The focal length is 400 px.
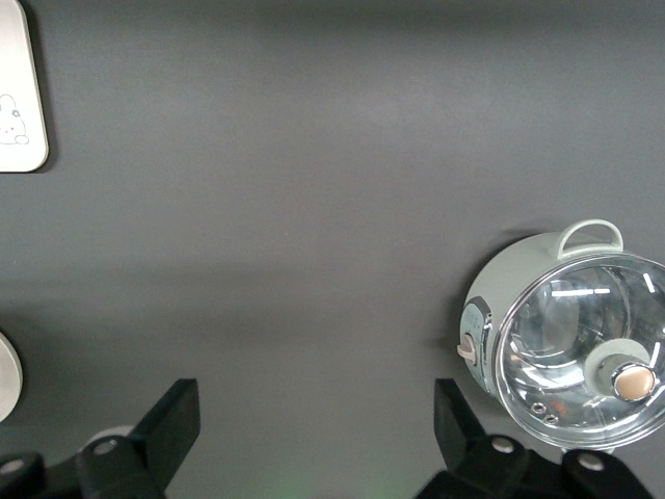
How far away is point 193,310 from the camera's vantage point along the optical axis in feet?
1.921

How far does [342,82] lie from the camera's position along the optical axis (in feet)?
1.684

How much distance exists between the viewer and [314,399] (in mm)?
616

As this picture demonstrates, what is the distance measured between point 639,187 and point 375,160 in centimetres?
36.0

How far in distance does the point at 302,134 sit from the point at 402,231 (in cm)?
18.7

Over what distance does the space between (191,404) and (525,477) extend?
112 mm

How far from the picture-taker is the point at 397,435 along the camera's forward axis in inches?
24.76

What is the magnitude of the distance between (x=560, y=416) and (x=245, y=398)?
0.430 meters

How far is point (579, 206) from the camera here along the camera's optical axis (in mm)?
545

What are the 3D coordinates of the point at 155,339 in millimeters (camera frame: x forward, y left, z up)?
(596, 268, -132)

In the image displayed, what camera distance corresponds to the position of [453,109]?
51.9cm

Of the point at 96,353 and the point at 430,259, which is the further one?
the point at 96,353

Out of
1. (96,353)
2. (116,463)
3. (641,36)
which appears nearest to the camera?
(116,463)

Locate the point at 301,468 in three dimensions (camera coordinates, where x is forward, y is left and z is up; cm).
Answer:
(64.4, 5.4, -35.0)

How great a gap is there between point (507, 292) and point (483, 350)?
0.243 ft

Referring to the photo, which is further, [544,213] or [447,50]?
[544,213]

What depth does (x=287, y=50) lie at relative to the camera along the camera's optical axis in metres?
0.506

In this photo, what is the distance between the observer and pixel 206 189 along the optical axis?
0.546 m

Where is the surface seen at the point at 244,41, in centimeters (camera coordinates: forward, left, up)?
(50.4, 11.4, 26.5)

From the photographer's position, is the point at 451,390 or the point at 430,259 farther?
the point at 430,259

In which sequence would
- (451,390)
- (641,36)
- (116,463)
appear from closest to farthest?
(116,463), (451,390), (641,36)

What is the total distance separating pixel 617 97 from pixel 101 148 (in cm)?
68.1

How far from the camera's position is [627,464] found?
641 mm
